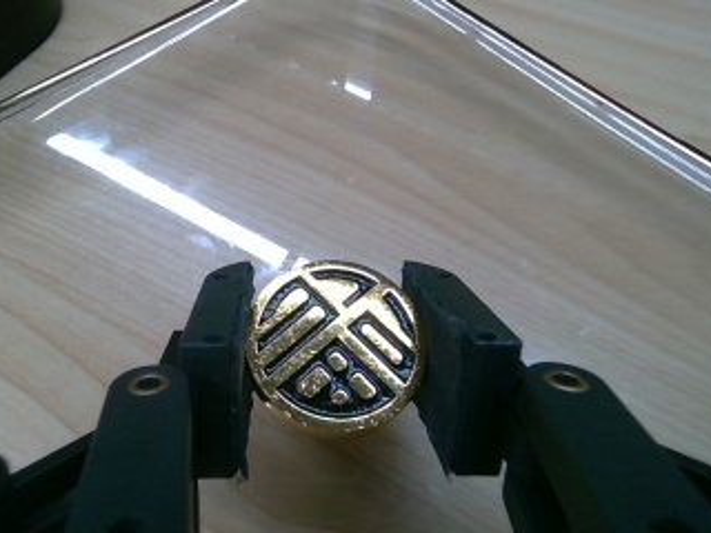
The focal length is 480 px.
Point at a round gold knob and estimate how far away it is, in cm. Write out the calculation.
Pixel: (334, 345)
Edge pixels: (335, 263), (335, 434)
Size in the image = 434 - 263 = 171 px
Actual size ≈ 3.0 cm
Distance from the camera = focal length × actual size / size in the image = 480 × 3.0 / 171 = 8.4 cm
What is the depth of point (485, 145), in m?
0.16
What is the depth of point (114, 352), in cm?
12.7
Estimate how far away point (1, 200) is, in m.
0.15
